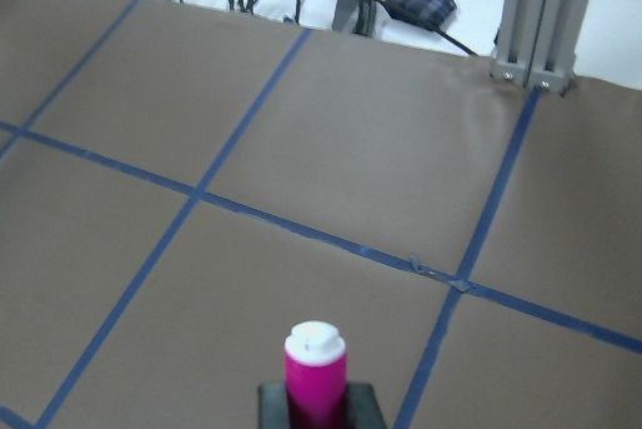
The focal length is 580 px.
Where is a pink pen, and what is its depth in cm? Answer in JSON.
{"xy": [315, 348], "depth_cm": 13.6}
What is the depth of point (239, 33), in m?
0.662
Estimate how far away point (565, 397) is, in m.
0.385
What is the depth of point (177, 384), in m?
0.444
